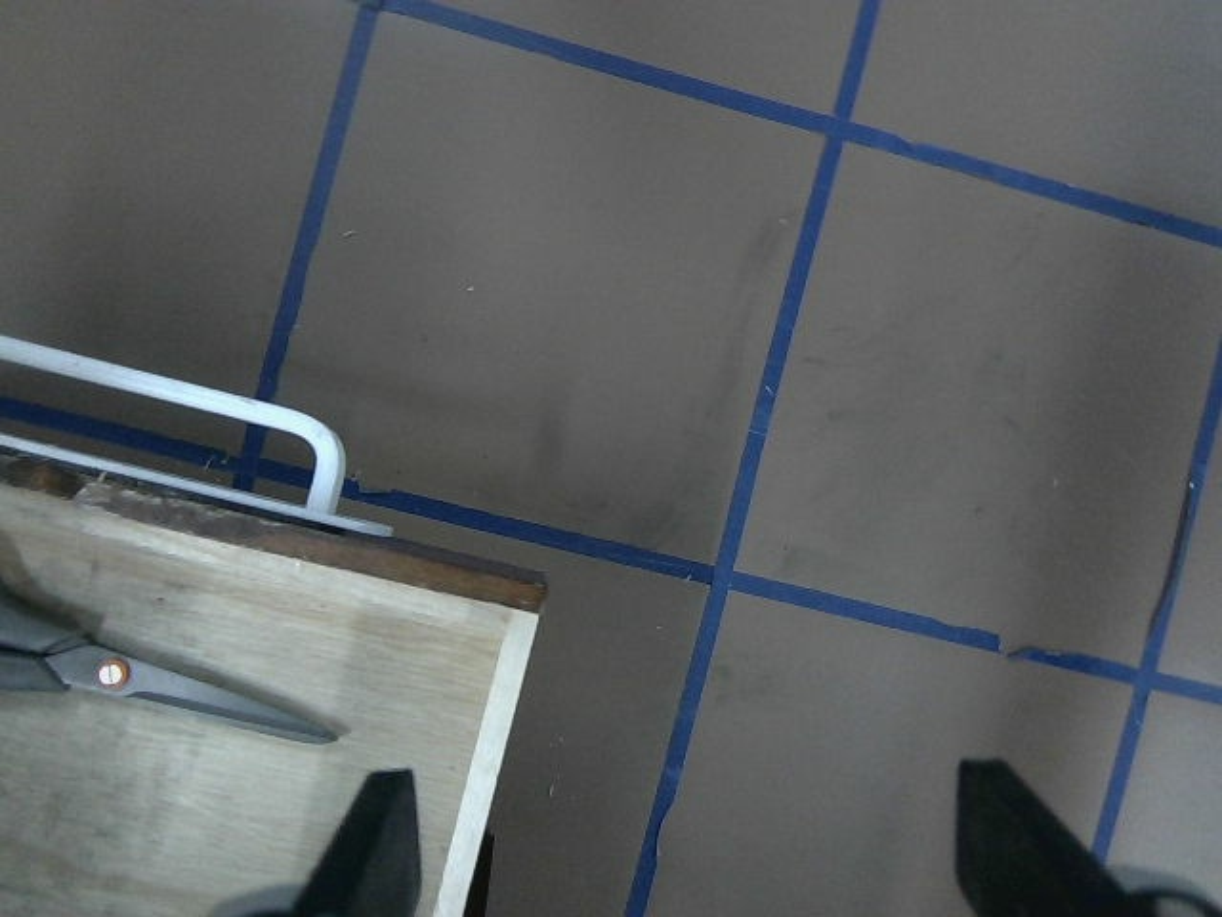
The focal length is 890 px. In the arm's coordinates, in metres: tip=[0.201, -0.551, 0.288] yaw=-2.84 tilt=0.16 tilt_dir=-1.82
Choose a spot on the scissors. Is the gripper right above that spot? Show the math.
Scissors: at (44, 658)
Where the gripper would land: (597, 593)
Error right in the picture ≈ -0.201 m
Error up in the picture ≈ -0.001 m
Picture right, in the arm's axes = (cos(yaw), sin(yaw)) = (cos(-2.84), sin(-2.84)) = (-0.955, -0.297)
Picture up, in the arm's axes = (-sin(yaw), cos(yaw)) = (0.297, -0.955)
Move = error right · picture right + error up · picture up = -0.201 · (-0.955, -0.297) + (-0.001) · (0.297, -0.955) = (0.192, 0.061) m
Target = tip + move = (0.201, -0.551) + (0.192, 0.061) = (0.393, -0.490) m
Distance to move = √(0.192² + 0.061²) = 0.201 m
Lined up (within 0.02 m)? 0.201 ≥ 0.02, so no
